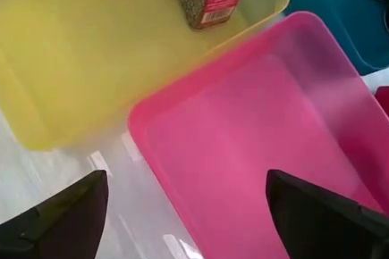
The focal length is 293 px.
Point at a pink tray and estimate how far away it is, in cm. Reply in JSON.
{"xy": [275, 149], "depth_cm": 29.4}
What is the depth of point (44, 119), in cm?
28.6
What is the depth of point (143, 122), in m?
0.283
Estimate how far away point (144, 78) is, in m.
0.298
